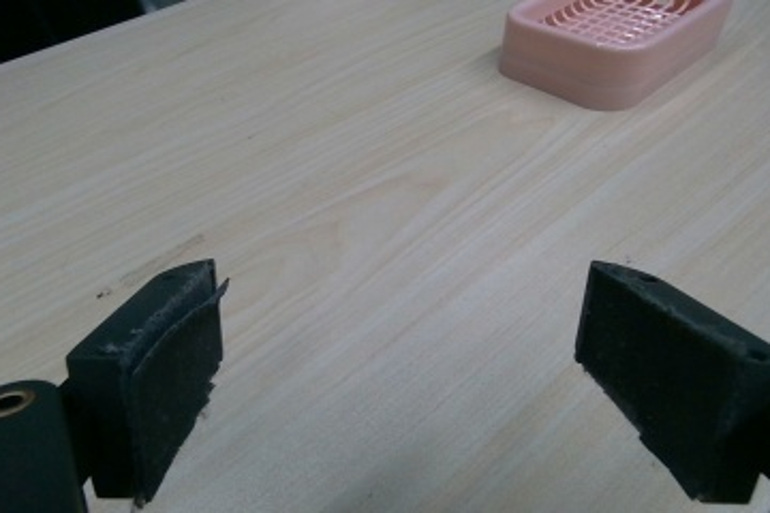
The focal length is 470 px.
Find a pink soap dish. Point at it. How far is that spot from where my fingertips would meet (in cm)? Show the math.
Where the fingertips would meet: pixel (399, 287), depth ≈ 11.4 cm
Pink soap dish: pixel (597, 50), depth ≈ 23.5 cm
Ahead = object depth − fingertip depth = 23.5 − 11.4 = 12.1 cm
Right of the fingertips ≈ 11.2 cm
Down from the fingertips ≈ -11.3 cm
Distance = √(ahead² + right² + down²) = √(12.1² + 11.2² + (-11.3)²) = 20.0 cm
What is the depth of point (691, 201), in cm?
20.3
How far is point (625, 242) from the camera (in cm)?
19.2
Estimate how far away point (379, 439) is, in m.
0.150
